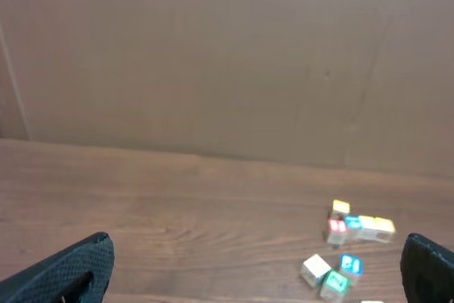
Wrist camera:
The z-distance from the camera to the whitish block near (315, 268) is sixteen inches.
